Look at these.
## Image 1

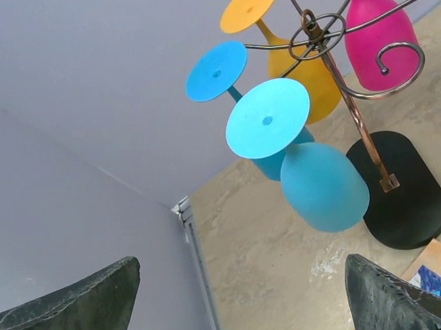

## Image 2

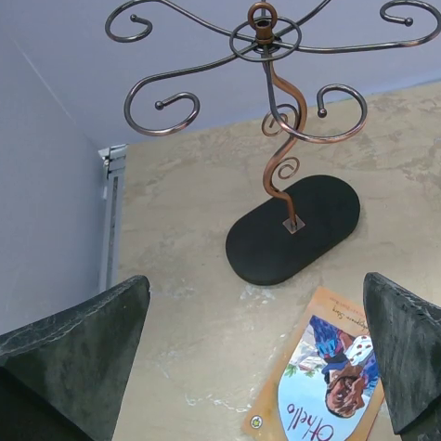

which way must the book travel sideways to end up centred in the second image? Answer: left
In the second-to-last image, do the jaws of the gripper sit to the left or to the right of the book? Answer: left
